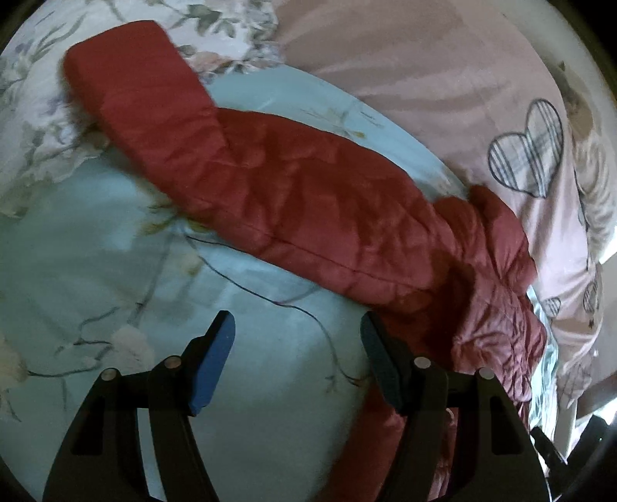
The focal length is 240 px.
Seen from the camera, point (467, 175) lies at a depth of 0.340 meters.
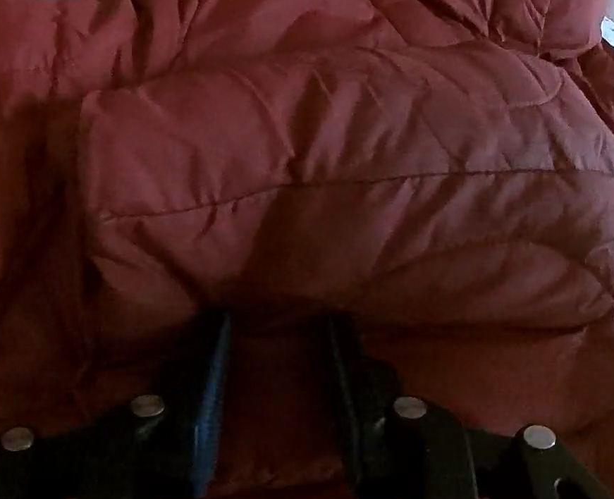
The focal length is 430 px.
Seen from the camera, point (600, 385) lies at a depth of 0.118 meters.
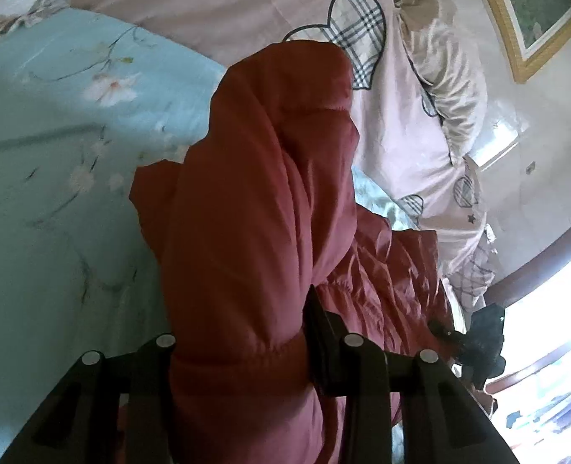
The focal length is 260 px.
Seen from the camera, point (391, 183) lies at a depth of 0.664 meters.
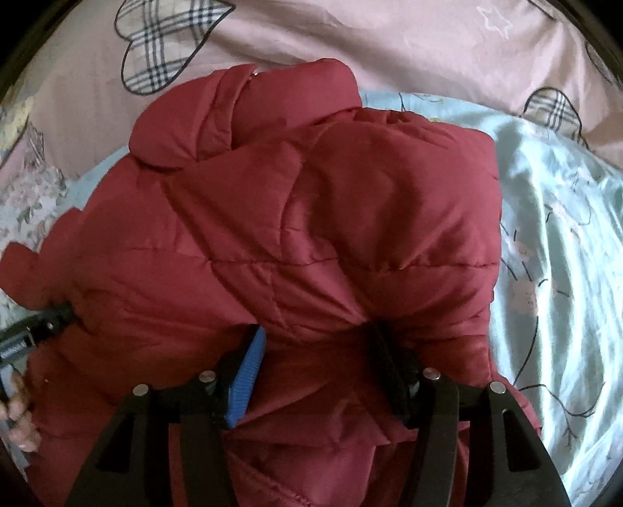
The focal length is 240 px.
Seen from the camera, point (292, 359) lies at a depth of 0.101 meters.
